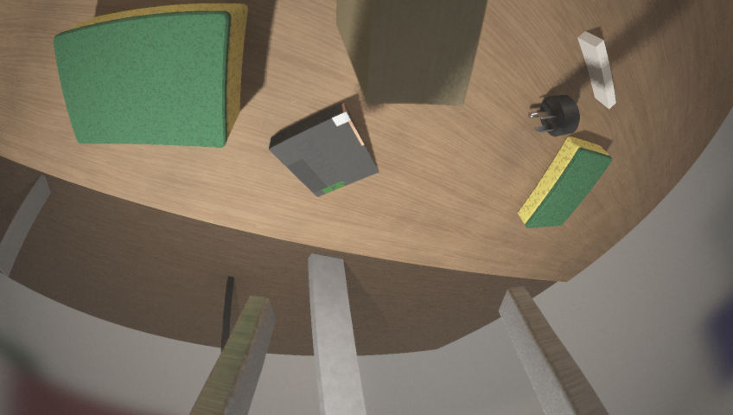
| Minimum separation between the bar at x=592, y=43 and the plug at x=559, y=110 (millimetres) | 36 |
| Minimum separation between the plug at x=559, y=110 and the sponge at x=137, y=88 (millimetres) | 197 |
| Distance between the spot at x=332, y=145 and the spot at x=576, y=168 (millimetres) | 227 |
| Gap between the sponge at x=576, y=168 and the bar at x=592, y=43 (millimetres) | 46 |
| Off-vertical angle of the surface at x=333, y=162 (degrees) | 78 |
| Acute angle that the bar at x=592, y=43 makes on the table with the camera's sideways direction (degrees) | 43 |
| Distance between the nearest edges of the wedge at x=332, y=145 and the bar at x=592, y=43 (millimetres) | 186 |
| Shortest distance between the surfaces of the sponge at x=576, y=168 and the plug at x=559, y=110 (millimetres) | 35 |
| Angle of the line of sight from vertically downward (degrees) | 49 |
